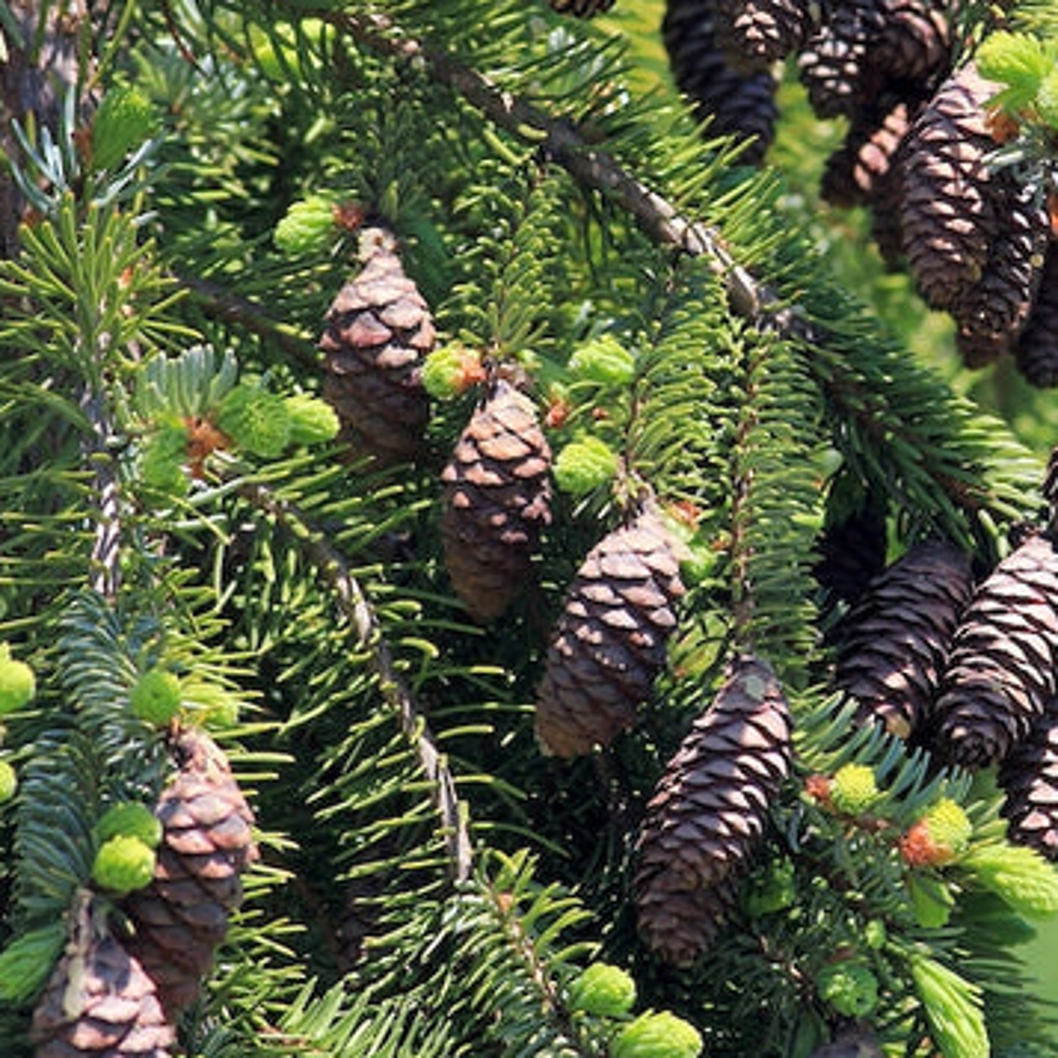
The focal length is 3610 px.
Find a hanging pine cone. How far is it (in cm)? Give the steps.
Pixel: (709, 813)
Edges: (659, 955), (766, 665)
Span in the image = sqrt((766 - 659)^2 + (955 - 665)^2) = 309 px
True span: about 5.2 cm
Depth = focal length * true span / span in the image = 3610 * 5.2 / 309 = 60.8 cm
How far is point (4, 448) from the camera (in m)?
0.643
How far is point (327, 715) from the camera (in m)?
0.650
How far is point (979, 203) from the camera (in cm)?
63.7
